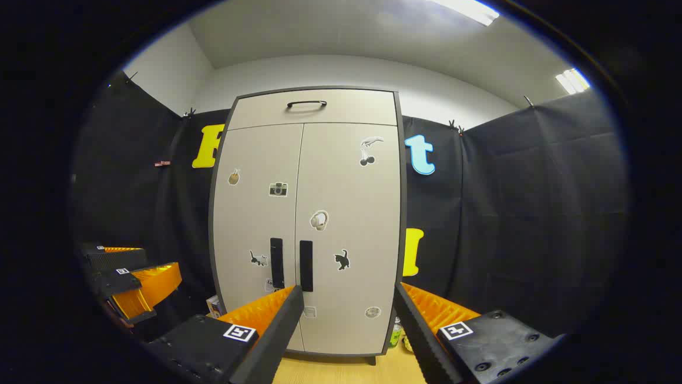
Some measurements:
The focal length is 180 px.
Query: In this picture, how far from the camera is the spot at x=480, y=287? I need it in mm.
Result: Estimated at 497 mm.
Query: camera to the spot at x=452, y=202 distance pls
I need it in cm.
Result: Close to 79.7 cm.
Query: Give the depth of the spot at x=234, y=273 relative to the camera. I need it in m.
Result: About 0.382 m from the camera.
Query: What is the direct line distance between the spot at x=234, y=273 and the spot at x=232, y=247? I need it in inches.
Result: Straight line: 3.7 in.
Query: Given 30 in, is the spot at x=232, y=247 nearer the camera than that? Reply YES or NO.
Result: YES
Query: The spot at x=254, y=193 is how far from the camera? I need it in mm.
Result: That's 418 mm.
